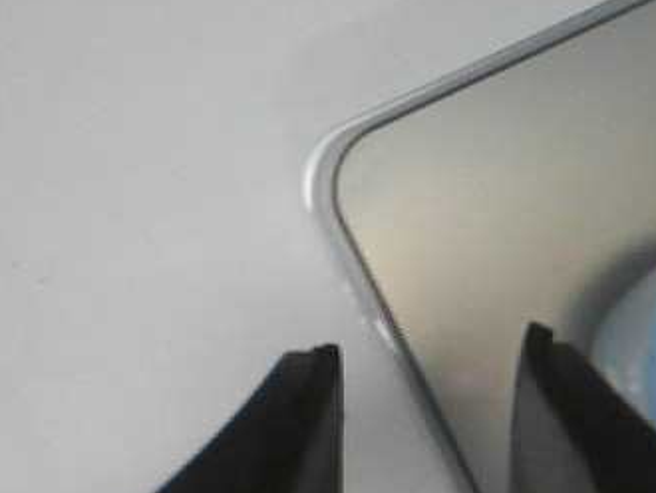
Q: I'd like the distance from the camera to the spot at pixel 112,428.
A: 301 millimeters.
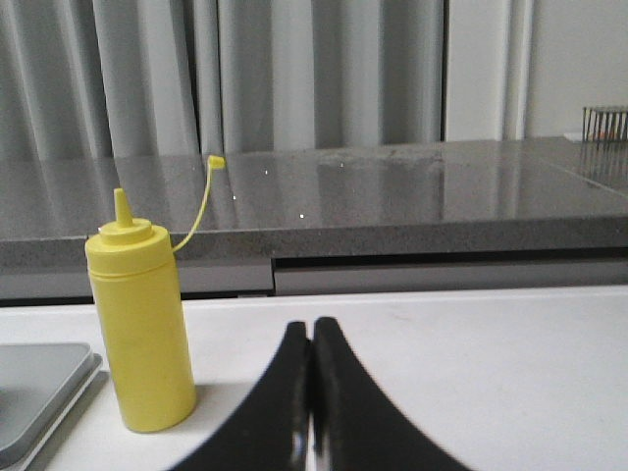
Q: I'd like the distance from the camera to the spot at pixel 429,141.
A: 1181 millimeters.
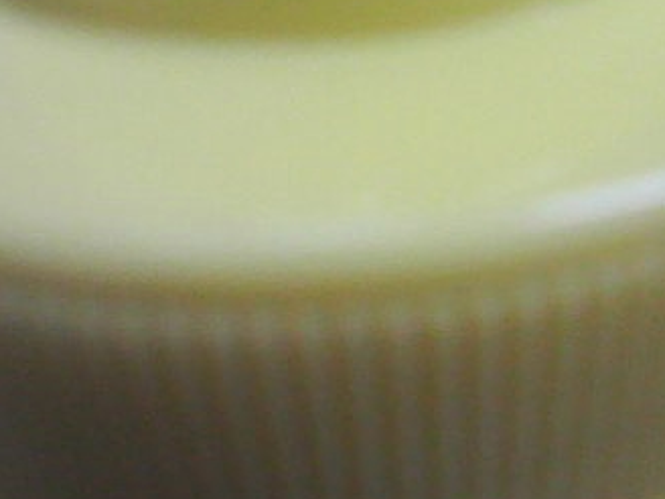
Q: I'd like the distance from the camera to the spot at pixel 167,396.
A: 50 millimeters.
